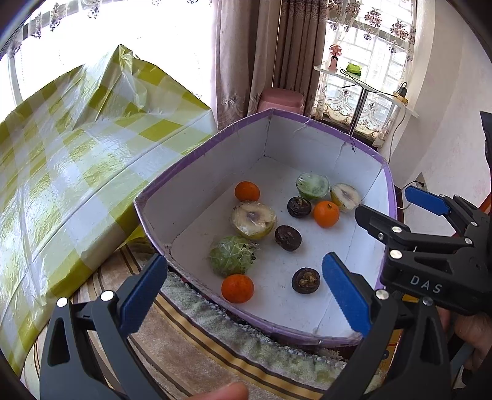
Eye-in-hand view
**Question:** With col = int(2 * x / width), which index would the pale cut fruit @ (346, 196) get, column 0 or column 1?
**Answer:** Column 1

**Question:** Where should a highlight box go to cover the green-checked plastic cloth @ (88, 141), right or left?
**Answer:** Left

